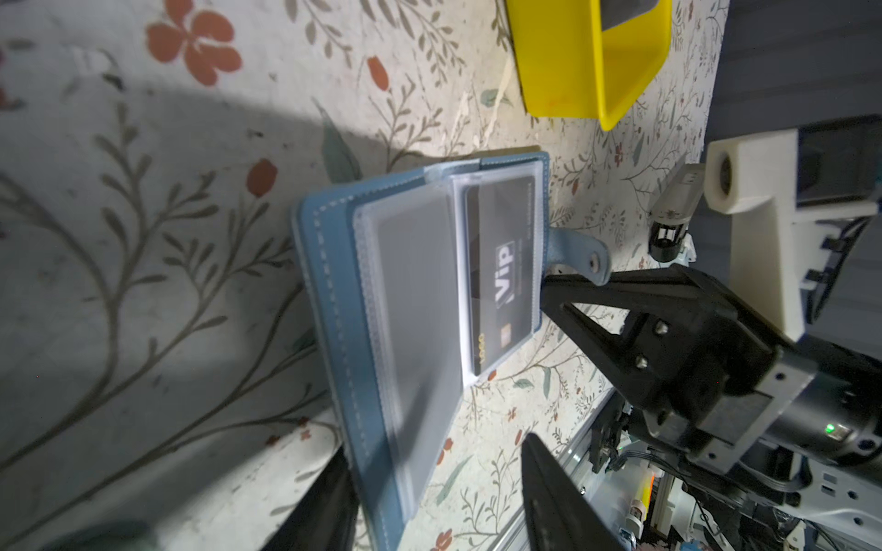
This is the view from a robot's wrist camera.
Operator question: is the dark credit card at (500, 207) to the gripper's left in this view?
no
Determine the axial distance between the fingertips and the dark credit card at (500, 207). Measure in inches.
roughly 3.1 inches
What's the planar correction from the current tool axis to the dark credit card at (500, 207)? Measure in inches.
1.1 inches to the right, 1.9 inches up
